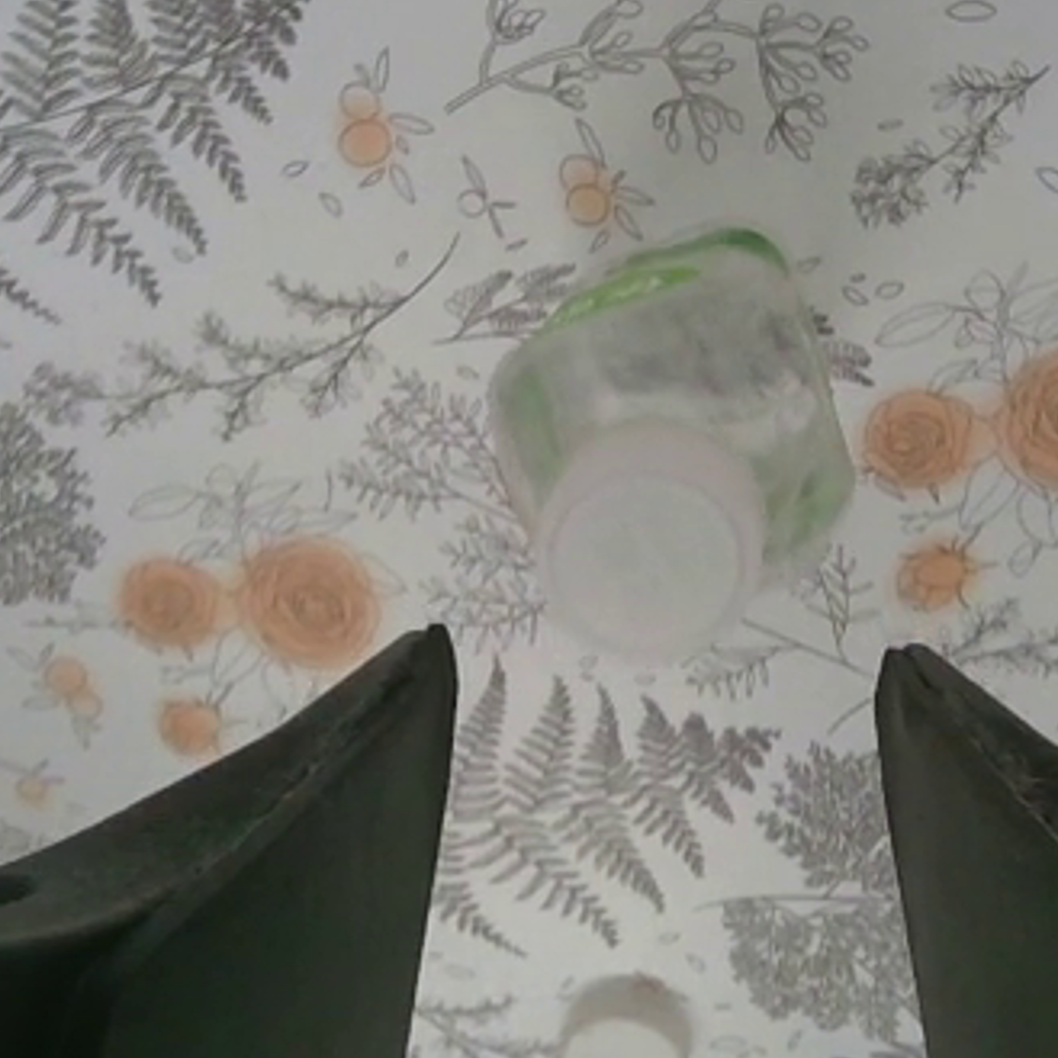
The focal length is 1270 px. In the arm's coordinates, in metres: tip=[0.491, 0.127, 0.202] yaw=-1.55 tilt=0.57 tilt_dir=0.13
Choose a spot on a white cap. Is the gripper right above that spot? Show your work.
White cap: pixel (654, 516)
Going straight down, the gripper lands at: (681, 576)
Error right in the image ≈ -0.004 m
Error up in the image ≈ 0.009 m
Image right, in the arm's axes = (cos(yaw), sin(yaw)) = (cos(-1.55), sin(-1.55)) = (0.021, -1.000)
Image up, in the arm's axes = (-sin(yaw), cos(yaw)) = (1.000, 0.021)
Move = error right · image right + error up · image up = -0.004 · (0.021, -1.000) + 0.009 · (1.000, 0.021) = (0.009, 0.004) m
Goal = tip + move = (0.491, 0.127) + (0.009, 0.004) = (0.500, 0.131) m
Distance to move = √(0.009² + 0.004²) = 0.010 m
Lined up (within 0.02 m)? 0.010 < 0.02, so yes
